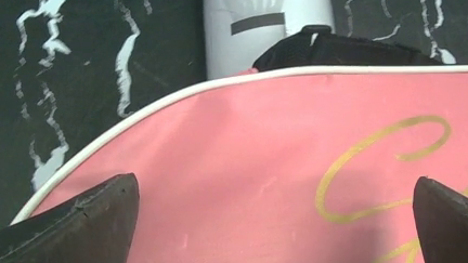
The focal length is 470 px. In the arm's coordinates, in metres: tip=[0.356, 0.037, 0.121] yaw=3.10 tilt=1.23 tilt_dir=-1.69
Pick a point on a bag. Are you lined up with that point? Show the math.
Bag: pixel (282, 158)
Where the gripper would land if it went straight down: (263, 199)
Offset right in the image ≈ 0.007 m
Offset up in the image ≈ 0.014 m
Image right, in the arm's axes = (cos(yaw), sin(yaw)) = (cos(3.10), sin(3.10)) = (-0.999, 0.042)
Image up, in the arm's axes = (-sin(yaw), cos(yaw)) = (-0.042, -0.999)
Move = offset right × image right + offset up × image up = 0.007 × (-0.999, 0.042) + 0.014 × (-0.042, -0.999) = (-0.008, -0.014) m
Goal = tip + move = (0.356, 0.037) + (-0.008, -0.014) = (0.348, 0.023) m
Distance to move = √((-0.008)² + (-0.014)²) = 0.016 m
Lined up (within 0.02 m)? 0.016 < 0.02, so yes
